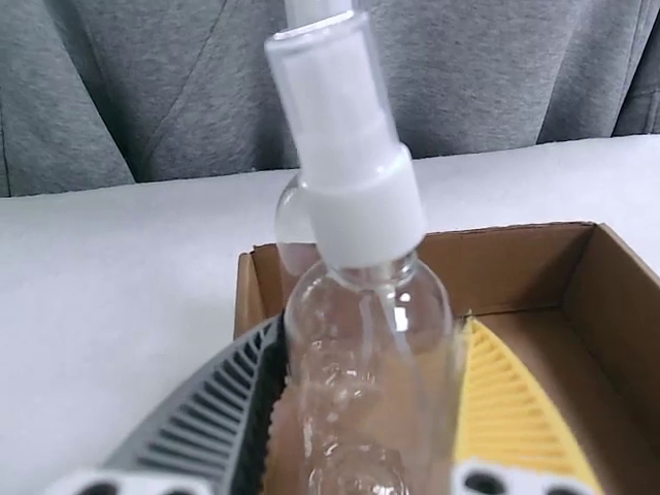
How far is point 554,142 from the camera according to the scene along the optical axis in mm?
426

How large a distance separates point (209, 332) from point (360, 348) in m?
0.18

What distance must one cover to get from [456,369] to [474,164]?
32.7 centimetres

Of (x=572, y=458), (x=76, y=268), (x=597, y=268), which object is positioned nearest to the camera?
(x=572, y=458)

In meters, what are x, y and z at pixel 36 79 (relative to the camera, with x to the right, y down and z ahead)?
(-0.222, -0.126, 0.349)

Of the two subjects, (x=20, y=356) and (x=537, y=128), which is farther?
(x=537, y=128)

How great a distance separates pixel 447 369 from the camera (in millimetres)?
103

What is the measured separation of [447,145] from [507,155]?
0.05 meters

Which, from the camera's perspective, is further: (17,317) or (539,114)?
(539,114)

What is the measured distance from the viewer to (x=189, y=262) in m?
0.32

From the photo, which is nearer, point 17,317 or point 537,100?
point 17,317

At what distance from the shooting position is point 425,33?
0.36 meters

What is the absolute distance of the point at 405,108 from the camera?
1.319ft

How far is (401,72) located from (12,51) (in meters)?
0.29

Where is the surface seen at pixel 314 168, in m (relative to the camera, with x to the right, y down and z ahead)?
(-0.004, -0.016, 0.093)

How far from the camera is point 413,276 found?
106mm

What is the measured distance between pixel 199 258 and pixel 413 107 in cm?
22.1

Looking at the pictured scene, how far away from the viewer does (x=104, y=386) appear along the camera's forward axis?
24.1cm

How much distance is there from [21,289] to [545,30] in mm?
421

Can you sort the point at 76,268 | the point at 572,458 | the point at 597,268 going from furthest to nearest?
the point at 76,268 → the point at 597,268 → the point at 572,458

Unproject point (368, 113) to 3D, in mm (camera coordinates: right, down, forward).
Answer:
(7, -25, 88)

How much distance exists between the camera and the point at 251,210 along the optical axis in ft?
1.19

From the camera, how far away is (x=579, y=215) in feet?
1.11
